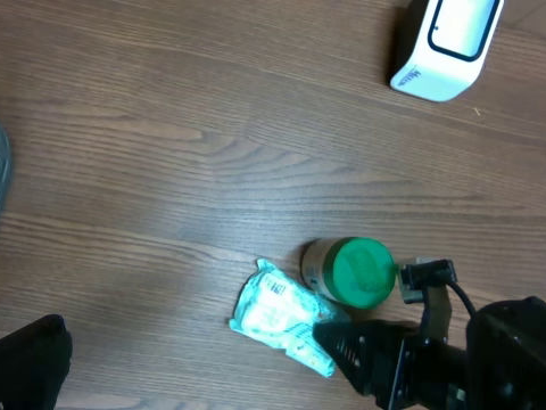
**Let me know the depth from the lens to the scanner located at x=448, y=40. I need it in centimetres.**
Approximately 42.5 centimetres

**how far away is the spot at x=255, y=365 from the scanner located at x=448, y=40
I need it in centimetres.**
Approximately 41.9 centimetres

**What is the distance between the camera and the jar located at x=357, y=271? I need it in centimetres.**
Approximately 34.4 centimetres

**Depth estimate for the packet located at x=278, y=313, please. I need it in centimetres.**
Approximately 38.3 centimetres

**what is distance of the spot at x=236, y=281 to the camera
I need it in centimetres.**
Approximately 40.1 centimetres

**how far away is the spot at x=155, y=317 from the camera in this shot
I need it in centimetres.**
Approximately 37.5 centimetres

